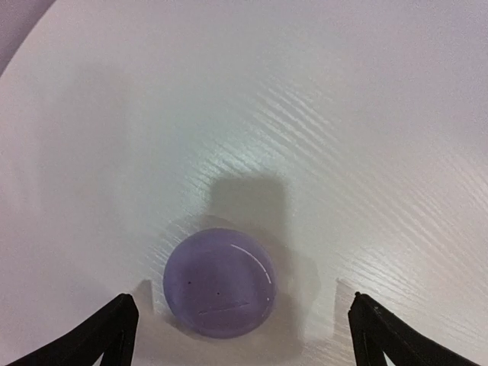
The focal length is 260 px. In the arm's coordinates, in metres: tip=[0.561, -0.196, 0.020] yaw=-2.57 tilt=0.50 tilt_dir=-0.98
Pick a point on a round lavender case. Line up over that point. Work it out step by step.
Round lavender case: pixel (219, 285)
Spot straight below the gripper: (242, 311)
Offset right in the picture ≈ -0.009 m
Offset up in the picture ≈ 0.012 m
Picture right, in the arm's axes = (cos(yaw), sin(yaw)) = (cos(-2.57), sin(-2.57)) = (-0.841, -0.541)
Picture up, in the arm's axes = (-sin(yaw), cos(yaw)) = (0.541, -0.841)
Move = offset right * picture right + offset up * picture up = -0.009 * (-0.841, -0.541) + 0.012 * (0.541, -0.841) = (0.014, -0.005) m
Target = tip + move = (0.561, -0.196) + (0.014, -0.005) = (0.575, -0.201) m
Distance to move = sqrt(0.014^2 + (-0.005)^2) = 0.015 m
Already lined up (within 0.02 m)? 0.015 < 0.02, so yes
